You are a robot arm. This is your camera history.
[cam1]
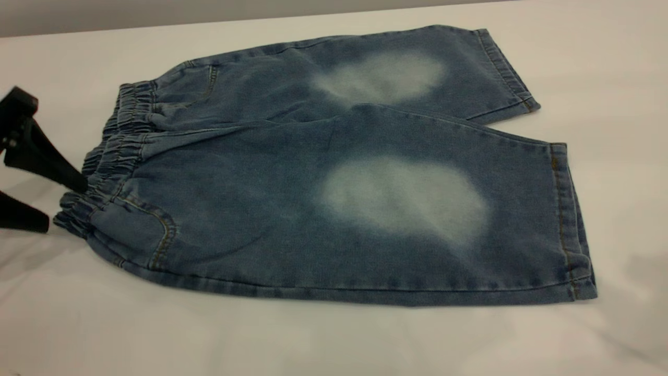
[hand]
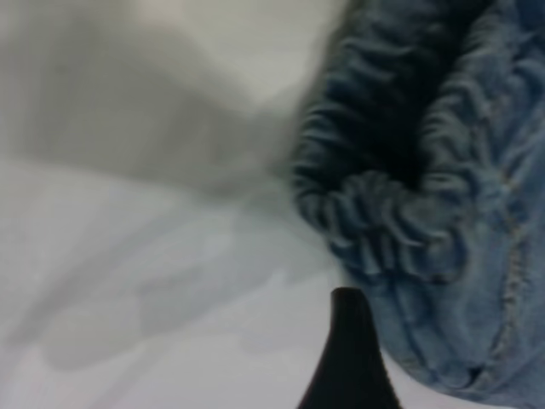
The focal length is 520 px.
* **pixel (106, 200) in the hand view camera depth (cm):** 11.9
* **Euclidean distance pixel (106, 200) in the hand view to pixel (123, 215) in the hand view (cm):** 0.6
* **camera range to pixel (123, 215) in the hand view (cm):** 12.3
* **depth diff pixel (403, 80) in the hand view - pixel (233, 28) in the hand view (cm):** 2.2
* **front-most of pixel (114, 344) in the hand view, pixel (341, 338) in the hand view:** pixel (341, 338) in the hand view
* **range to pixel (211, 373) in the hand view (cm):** 16.3
